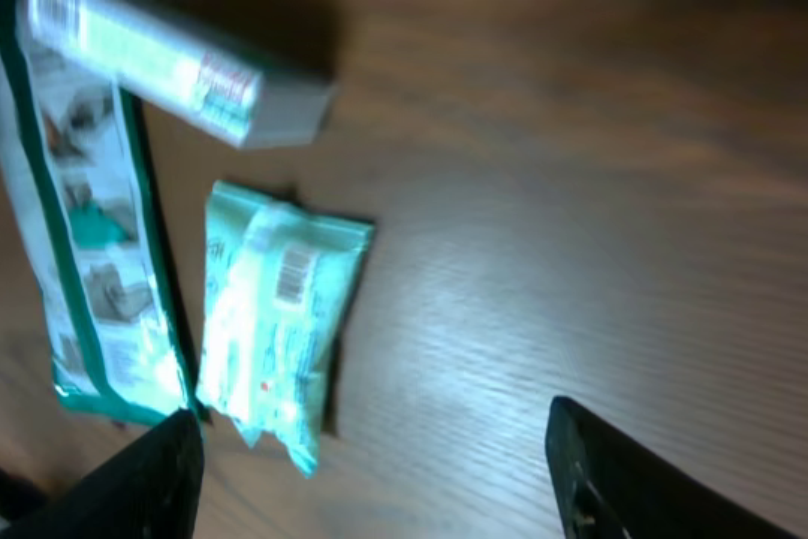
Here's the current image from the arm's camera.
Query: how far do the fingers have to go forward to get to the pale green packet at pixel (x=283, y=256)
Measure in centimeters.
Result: 12.8 centimeters
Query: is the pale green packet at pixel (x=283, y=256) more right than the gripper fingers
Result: no
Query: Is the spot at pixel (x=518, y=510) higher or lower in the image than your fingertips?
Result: lower
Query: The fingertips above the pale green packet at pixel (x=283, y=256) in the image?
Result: no
